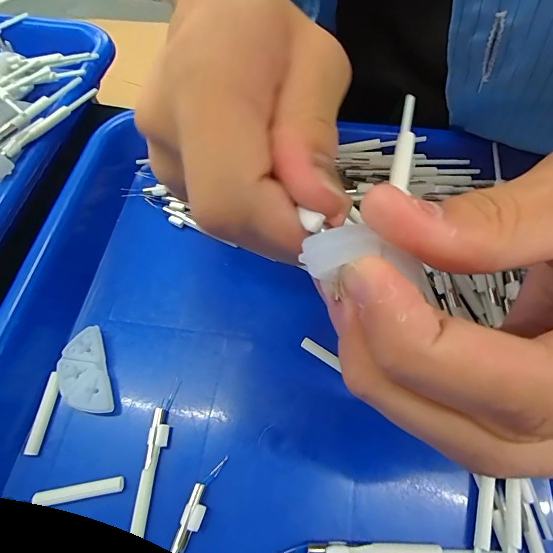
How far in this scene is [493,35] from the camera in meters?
0.127

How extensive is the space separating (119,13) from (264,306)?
1.846 metres

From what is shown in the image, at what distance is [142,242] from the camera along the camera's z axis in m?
0.208

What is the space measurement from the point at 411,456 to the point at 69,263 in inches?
6.97

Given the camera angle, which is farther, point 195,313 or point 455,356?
point 195,313

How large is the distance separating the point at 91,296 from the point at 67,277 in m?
0.014

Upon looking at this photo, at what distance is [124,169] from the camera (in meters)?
0.221

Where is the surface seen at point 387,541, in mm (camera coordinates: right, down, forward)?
(41, 97, 140)

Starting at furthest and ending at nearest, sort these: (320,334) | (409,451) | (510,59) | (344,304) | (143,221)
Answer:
(143,221), (320,334), (409,451), (510,59), (344,304)

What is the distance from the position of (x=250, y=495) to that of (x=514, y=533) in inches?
3.79

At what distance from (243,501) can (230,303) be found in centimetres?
8.5

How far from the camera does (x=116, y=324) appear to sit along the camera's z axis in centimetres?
18.6

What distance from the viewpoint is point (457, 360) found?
7.0 cm

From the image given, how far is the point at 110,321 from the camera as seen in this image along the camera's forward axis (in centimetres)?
18.6

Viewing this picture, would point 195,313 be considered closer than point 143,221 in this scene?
Yes

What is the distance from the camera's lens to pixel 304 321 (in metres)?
0.178

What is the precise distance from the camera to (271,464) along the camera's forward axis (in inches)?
6.14

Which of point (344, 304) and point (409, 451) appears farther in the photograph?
point (409, 451)

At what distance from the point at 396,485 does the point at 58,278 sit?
0.174 meters

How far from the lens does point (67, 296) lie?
0.606ft

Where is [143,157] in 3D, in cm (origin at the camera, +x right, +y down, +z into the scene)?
(-8.0, -7.2, 23.0)

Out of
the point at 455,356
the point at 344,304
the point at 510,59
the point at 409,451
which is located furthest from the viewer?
the point at 409,451

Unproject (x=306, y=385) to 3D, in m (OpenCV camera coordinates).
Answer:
(0.013, 0.049, 0.170)
